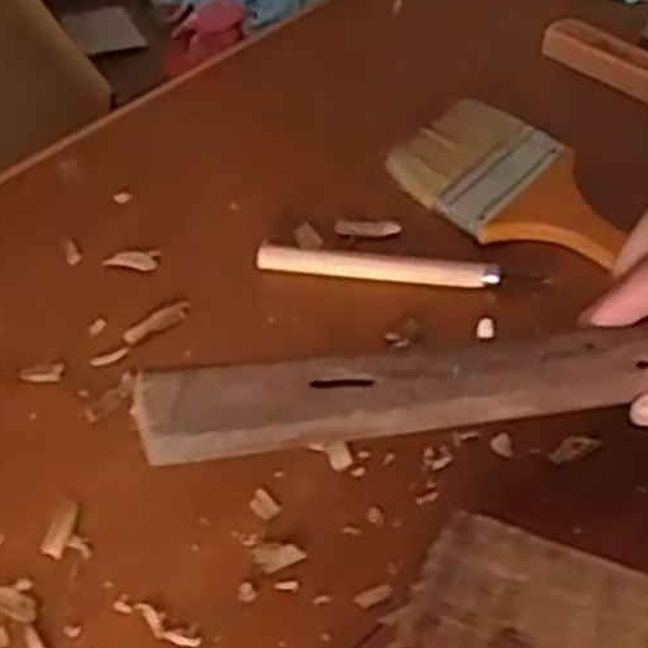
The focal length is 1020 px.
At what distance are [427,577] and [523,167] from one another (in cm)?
20.9

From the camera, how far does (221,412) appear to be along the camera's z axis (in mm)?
311

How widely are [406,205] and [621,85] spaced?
0.133 meters

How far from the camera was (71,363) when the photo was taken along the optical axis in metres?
0.440

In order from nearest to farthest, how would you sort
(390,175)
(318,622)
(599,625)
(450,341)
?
(599,625)
(318,622)
(450,341)
(390,175)

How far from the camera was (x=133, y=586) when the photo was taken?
381mm

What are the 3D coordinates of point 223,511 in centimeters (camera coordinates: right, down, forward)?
(-3.8, 7.1, 39.6)

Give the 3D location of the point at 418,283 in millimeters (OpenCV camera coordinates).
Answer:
(41, -18, 443)

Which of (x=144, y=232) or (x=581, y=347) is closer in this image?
(x=581, y=347)

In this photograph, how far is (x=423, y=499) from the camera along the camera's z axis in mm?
389

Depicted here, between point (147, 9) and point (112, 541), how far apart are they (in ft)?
1.621

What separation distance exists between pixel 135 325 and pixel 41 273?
5.5 cm

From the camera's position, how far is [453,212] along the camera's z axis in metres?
0.459

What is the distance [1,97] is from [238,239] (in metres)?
0.327

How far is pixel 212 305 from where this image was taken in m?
0.449

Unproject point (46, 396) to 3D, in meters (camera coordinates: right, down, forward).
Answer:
(-0.114, 0.029, 0.431)

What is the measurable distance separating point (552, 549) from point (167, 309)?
201 mm

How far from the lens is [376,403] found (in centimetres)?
31.8

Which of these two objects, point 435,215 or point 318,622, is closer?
point 318,622

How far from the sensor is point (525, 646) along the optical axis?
12.38 inches

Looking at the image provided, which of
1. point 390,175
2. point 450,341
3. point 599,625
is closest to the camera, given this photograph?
point 599,625

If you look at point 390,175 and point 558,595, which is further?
point 390,175

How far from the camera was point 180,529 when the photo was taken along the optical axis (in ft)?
1.290
